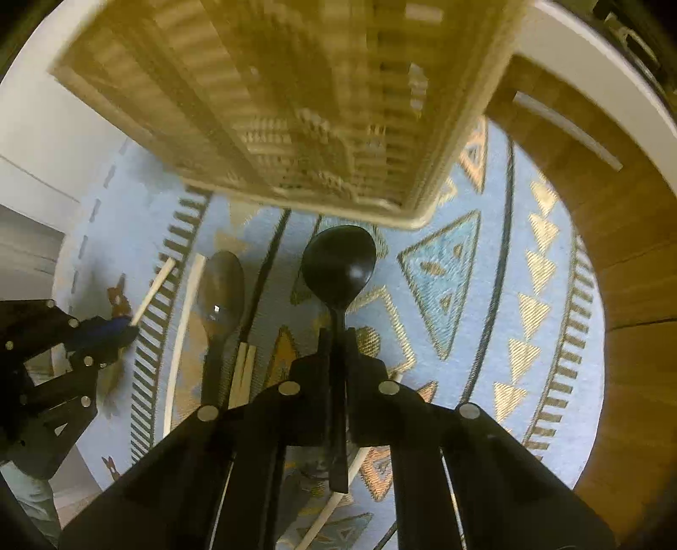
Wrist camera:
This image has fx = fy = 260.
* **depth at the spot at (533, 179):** 14.6 cm.
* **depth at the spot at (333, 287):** 13.2 cm.
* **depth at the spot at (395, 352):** 14.3 cm.
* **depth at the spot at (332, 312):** 13.5 cm.
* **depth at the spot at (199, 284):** 16.2 cm.
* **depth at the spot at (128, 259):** 17.5 cm.
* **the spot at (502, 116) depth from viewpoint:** 16.6 cm.
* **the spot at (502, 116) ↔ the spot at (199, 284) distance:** 28.5 cm.
